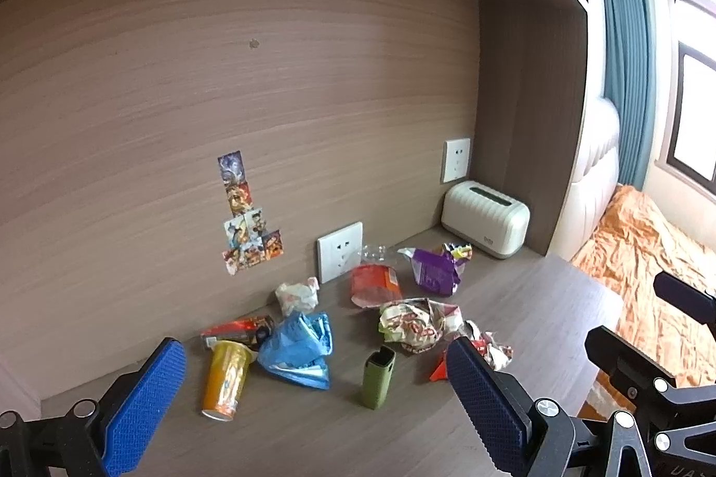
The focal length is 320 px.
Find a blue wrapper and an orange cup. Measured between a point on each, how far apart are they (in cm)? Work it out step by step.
Blue wrapper: at (293, 354), depth ~ 34.8 cm
Orange cup: at (229, 361), depth ~ 35.2 cm
Difference in the image plane ~ 7.6 cm
Depth difference = 35.2 - 34.8 = 0.4 cm
Straight-line distance = sqrt(difference in the image plane**2 + depth difference**2) = sqrt(7.6**2 + 0.4**2) = 7.6 cm
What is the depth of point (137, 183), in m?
0.30
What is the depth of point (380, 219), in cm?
54.2
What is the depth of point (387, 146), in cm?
47.0
